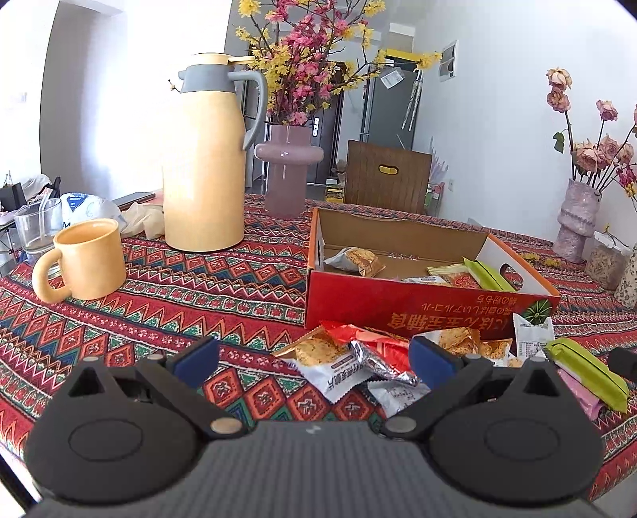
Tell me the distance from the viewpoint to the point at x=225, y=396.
21.2 cm
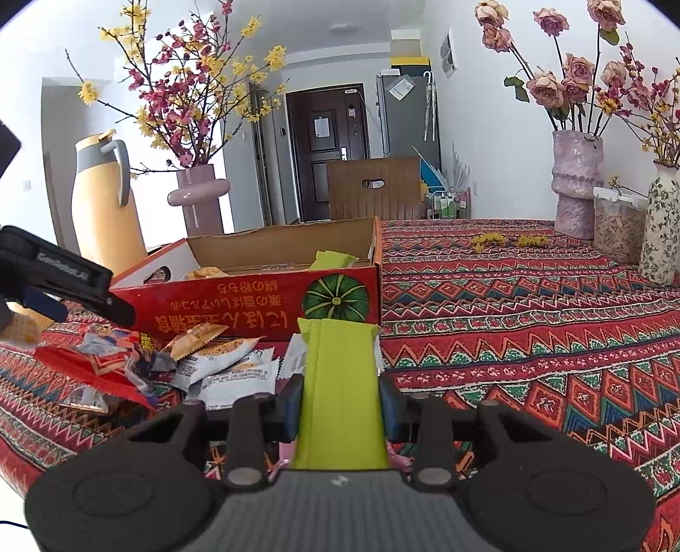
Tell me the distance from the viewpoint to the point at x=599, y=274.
37.3 cm
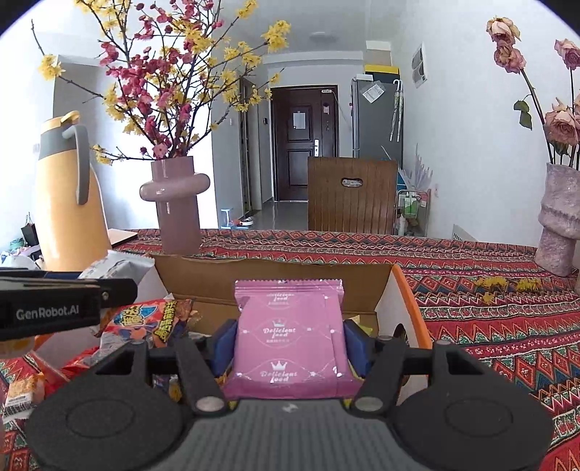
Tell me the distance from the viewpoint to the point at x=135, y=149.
261.6 cm
